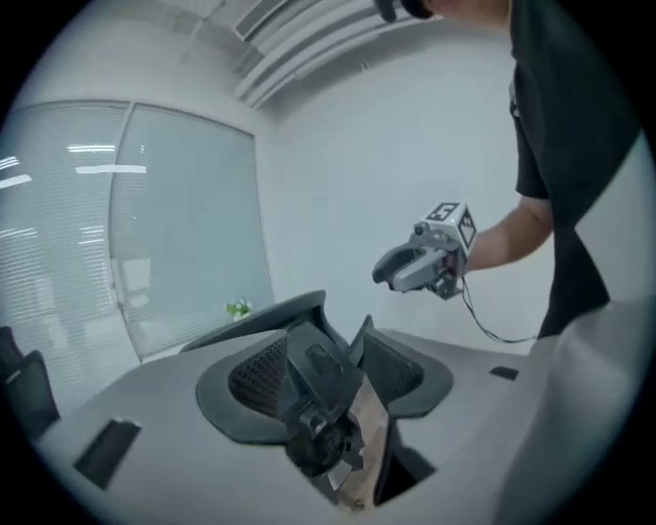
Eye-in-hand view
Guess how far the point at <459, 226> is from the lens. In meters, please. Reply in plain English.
The point at <459, 226> is at a depth of 0.194 meters.
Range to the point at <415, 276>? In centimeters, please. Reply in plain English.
The point at <415, 276> sits 19.7 centimeters from the camera.
